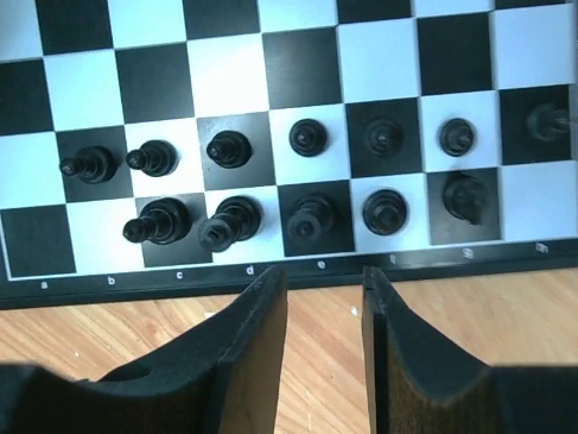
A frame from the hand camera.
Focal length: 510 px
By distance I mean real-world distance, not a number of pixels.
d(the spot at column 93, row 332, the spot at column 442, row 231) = 17.4 cm
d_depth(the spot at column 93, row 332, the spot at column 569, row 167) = 6.0 cm
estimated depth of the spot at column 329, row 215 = 21.4 cm
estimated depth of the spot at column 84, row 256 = 23.6 cm
